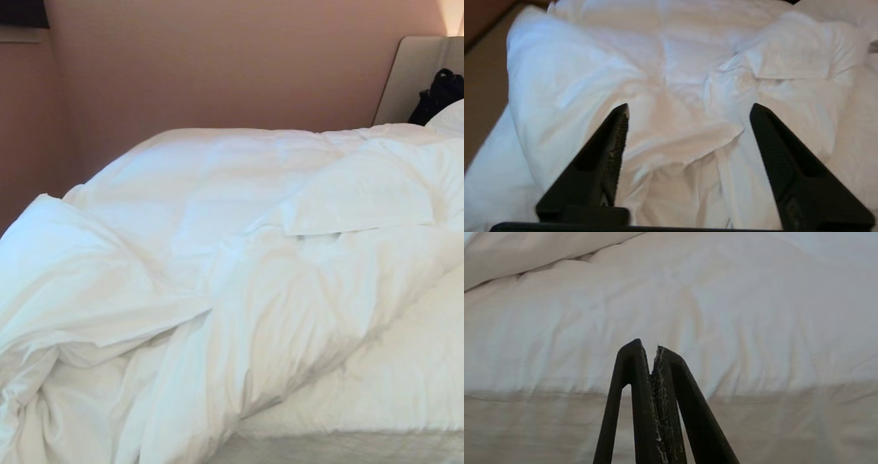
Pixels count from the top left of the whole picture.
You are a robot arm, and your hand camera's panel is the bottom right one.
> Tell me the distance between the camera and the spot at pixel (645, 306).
around 0.398 m
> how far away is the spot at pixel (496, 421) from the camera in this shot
around 0.349 m
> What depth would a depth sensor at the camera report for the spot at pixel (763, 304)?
around 0.418 m
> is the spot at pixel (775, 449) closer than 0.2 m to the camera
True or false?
false
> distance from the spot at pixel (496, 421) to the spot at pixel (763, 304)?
around 0.297 m
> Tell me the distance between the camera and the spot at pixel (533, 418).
around 0.351 m
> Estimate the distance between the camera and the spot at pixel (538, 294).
around 0.390 m
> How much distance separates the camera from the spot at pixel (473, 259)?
around 0.359 m
